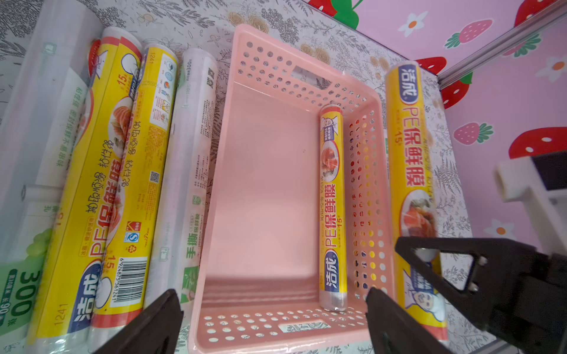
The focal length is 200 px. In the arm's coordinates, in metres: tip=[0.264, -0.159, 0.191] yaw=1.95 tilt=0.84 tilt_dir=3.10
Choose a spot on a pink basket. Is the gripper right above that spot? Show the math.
Pink basket: pixel (276, 337)
Where the gripper would land: (218, 263)
Offset right in the image ≈ 0.048 m
Offset up in the image ≈ -0.059 m
Image right, in the arm's axes = (cos(yaw), sin(yaw)) = (cos(1.95), sin(1.95)) = (-0.370, 0.929)
Image up, in the arm's axes = (-sin(yaw), cos(yaw)) = (-0.929, -0.370)
Move = offset right × image right + offset up × image up = 0.048 × (-0.370, 0.929) + (-0.059) × (-0.929, -0.370) = (0.037, 0.066) m
New position = tip + move = (0.264, -0.159) + (0.037, 0.066) = (0.301, -0.093) m
Distance to move = √(0.037² + 0.066²) = 0.076 m
Lined up (within 0.02 m)? 0.076 ≥ 0.02, so no
